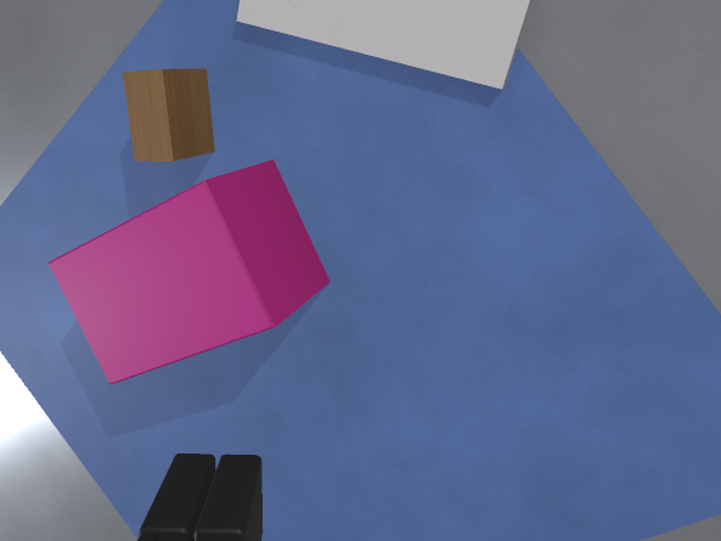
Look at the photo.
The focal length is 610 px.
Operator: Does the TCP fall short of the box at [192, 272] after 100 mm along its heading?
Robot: Nope.
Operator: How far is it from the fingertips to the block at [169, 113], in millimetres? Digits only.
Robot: 138
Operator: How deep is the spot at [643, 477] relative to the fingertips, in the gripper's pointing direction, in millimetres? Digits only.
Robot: 74
